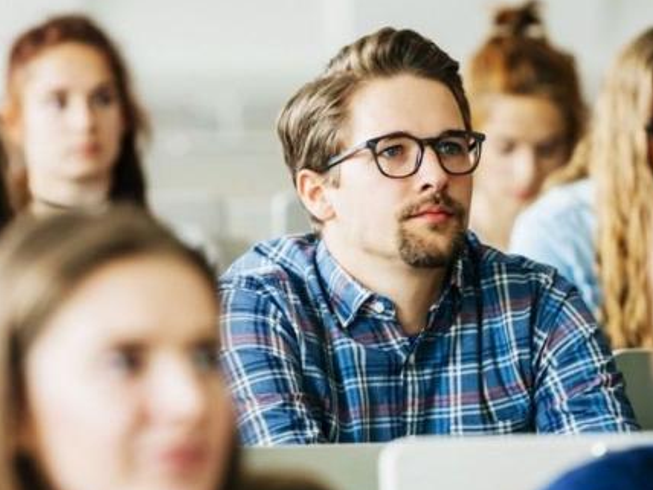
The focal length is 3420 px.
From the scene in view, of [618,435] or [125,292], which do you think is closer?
[125,292]

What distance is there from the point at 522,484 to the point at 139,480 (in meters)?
0.95

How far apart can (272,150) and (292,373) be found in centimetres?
660

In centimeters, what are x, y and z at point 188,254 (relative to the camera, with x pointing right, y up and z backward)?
(-11, -1, -276)

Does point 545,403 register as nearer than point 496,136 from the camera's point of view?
Yes

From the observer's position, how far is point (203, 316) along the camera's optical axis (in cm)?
268

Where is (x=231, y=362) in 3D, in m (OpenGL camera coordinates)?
(-0.14, -0.17, -4.99)

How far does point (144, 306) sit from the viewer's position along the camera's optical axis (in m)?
2.66

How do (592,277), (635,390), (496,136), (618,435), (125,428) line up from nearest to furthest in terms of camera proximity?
(125,428) < (618,435) < (635,390) < (592,277) < (496,136)

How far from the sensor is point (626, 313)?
21.7ft

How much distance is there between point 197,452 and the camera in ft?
8.61

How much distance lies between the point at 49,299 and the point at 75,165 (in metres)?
5.24

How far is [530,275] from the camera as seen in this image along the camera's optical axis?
522cm

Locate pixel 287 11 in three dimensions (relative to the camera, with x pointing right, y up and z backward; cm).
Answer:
(-13, 78, -1146)

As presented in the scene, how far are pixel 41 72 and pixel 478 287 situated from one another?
3173 mm

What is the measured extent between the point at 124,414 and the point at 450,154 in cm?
263

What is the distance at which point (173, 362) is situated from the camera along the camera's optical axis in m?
2.62

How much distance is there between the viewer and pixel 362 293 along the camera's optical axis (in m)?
5.07

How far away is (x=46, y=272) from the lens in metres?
2.67

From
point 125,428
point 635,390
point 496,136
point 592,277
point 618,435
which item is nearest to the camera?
point 125,428

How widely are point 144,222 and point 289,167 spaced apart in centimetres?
288

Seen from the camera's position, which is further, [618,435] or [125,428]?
[618,435]

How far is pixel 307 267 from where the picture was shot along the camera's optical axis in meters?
5.23
